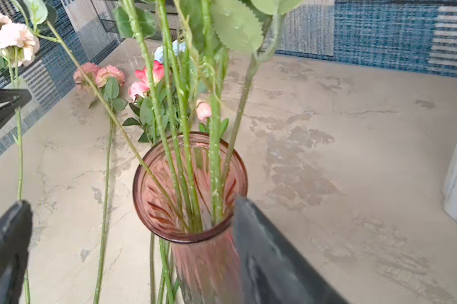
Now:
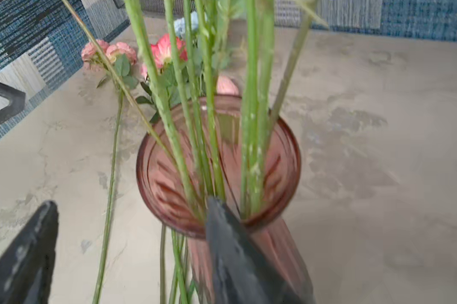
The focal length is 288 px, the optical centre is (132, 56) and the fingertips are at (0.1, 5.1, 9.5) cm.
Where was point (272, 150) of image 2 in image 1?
[230, 176]
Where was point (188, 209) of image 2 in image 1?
[171, 221]
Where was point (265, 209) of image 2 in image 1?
[223, 220]
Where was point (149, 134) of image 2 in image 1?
[141, 165]
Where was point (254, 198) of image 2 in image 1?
[216, 212]
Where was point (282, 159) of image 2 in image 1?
[237, 182]
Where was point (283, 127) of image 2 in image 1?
[237, 158]
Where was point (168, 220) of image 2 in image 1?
[156, 230]
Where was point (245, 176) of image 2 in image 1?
[211, 196]
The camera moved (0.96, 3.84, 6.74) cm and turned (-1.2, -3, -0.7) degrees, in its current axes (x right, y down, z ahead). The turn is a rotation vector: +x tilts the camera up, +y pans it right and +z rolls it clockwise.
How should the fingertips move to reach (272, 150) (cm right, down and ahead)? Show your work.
Match in image 1: (230, 176)
Lens distortion: small
With the camera's turn undone = (230, 176) rotated by (1.2, 3, 0.7) degrees = (245, 173)
Disparity in x = 245 - 272 = -27 px
Pixels from centre = 245 - 132 = 113 px
Depth = (focal length × move right - pixels from centre × move ahead) / disparity = (288 × 0.96 - 113 × 6.74) / (-27) = (276.48 - 761.62) / (-27) = -485.14 / (-27) = 18.0 cm
Right of the camera ≈ 8.7 cm
Down from the camera ≈ 5.5 cm
From the fingertips = (right, down, depth) - fingertips = (8.7, 5.5, 18.0) - (0.1, 5.1, 9.5) = (8.6, 0.4, 8.5) cm
Between the fingers? no
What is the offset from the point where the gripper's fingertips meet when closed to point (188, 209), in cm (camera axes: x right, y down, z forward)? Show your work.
Match in image 1: (171, 221)
Lens distortion: small
With the camera's turn undone = (171, 221) rotated by (1.2, 3, 0.7) degrees = (184, 215)
Disparity in y = 215 - 209 = 6 px, too small to triangulate
Depth ≈ 18.2 cm
Right of the camera ≈ 3.5 cm
Down from the camera ≈ 9.0 cm
From the fingertips = (right, down, depth) - fingertips = (3.5, 9.0, 18.2) - (0.1, 5.1, 9.5) = (3.4, 3.9, 8.7) cm
Between the fingers? no
